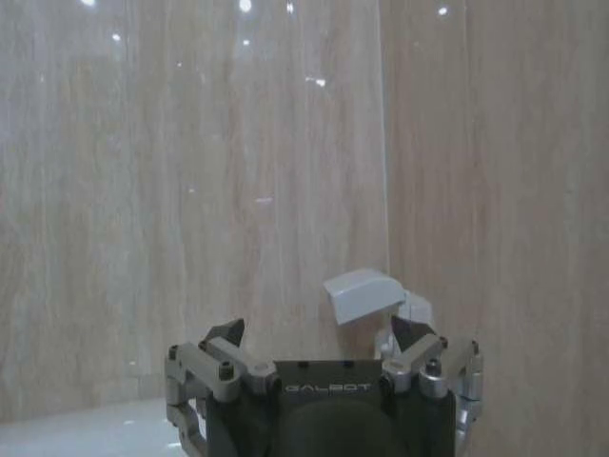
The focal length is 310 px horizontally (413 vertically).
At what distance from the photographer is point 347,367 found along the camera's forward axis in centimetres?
13.7

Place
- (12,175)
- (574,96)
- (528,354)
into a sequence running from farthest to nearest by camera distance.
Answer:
(12,175)
(528,354)
(574,96)

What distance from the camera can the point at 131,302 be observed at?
54.5 cm

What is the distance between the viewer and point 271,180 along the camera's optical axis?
58.5cm

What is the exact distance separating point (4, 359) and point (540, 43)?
81.1 centimetres

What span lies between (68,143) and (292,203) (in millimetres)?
403

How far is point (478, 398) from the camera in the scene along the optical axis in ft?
0.50

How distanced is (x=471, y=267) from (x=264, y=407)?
1.126 feet

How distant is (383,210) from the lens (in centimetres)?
61.5

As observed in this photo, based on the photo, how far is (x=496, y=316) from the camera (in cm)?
34.5

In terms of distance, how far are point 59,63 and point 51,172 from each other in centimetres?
14.7

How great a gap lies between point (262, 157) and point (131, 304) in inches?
11.99

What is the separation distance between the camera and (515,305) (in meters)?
0.32

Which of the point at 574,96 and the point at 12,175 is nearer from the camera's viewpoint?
the point at 574,96

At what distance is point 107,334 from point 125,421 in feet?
0.53

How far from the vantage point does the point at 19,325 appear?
0.52 m

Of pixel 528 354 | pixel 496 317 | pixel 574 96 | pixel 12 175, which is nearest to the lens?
pixel 574 96

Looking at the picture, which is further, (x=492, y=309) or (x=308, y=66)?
(x=308, y=66)

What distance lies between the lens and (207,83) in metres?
0.57

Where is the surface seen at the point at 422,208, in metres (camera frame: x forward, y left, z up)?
(0.494, -0.179, 0.034)

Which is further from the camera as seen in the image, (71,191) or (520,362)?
(71,191)

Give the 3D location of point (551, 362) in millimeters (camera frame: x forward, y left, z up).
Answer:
(281, -219, -85)

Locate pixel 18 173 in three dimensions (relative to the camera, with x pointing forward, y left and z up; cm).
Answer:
(52.5, 49.9, 8.2)
